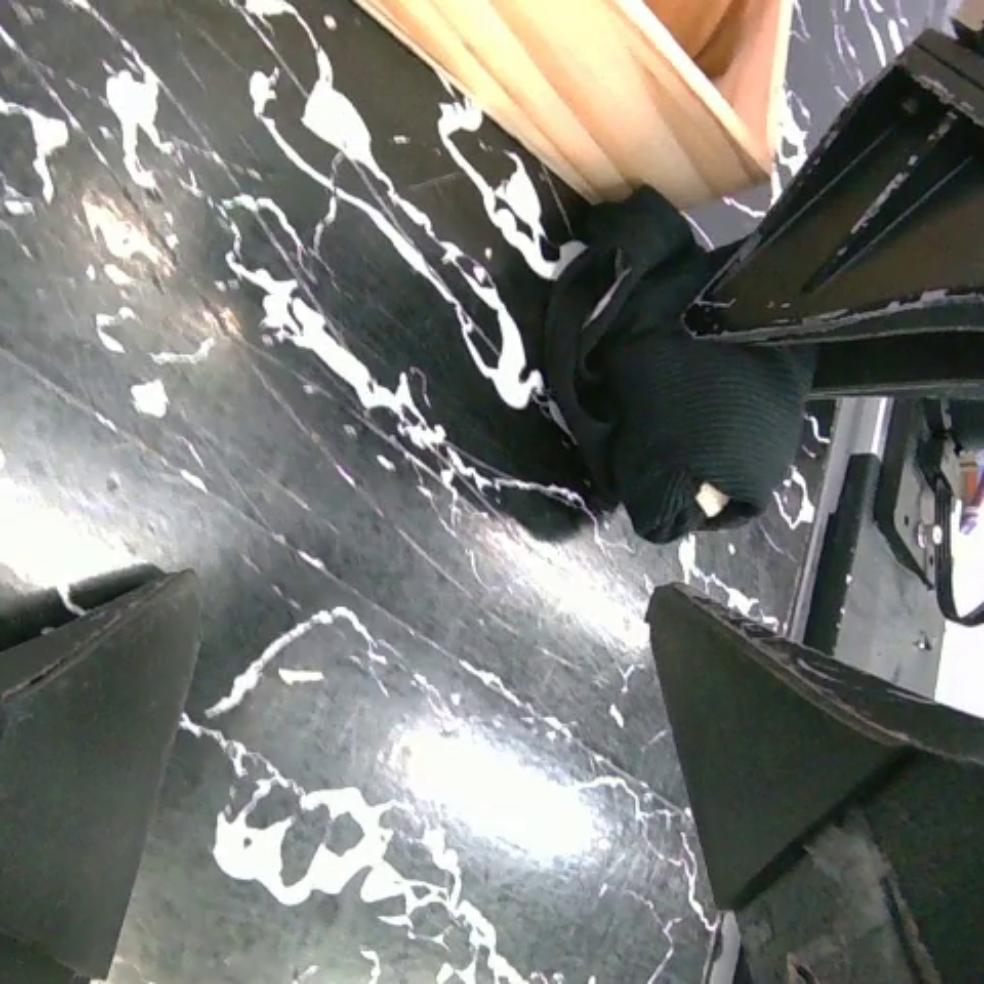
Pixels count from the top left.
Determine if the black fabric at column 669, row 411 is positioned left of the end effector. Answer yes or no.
No.
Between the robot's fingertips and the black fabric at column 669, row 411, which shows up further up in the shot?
The black fabric at column 669, row 411.
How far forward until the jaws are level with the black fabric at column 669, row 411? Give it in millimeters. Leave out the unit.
70
